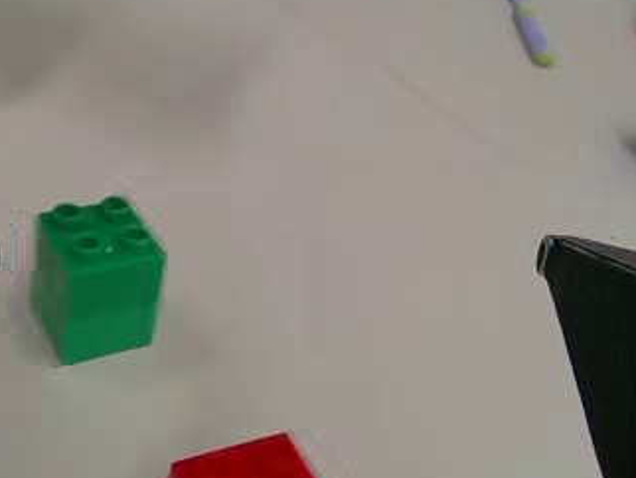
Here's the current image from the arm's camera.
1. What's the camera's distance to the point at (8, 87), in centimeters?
35.5 centimeters
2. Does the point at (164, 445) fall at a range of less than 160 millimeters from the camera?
Nope
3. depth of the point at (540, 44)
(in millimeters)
588 millimeters
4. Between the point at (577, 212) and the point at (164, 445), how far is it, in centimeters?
25.5 centimeters
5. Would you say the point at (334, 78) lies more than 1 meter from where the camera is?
Nope
